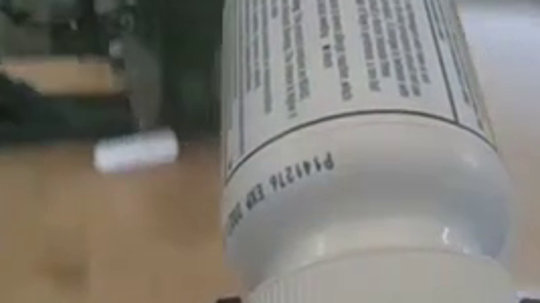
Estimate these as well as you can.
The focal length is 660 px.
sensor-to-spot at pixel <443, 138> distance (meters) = 0.094
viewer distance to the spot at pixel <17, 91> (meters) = 0.664
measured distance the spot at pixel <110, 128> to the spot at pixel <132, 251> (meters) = 0.184
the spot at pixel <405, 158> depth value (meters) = 0.091
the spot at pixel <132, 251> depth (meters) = 0.554
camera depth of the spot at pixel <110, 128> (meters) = 0.696
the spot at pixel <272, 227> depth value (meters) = 0.093
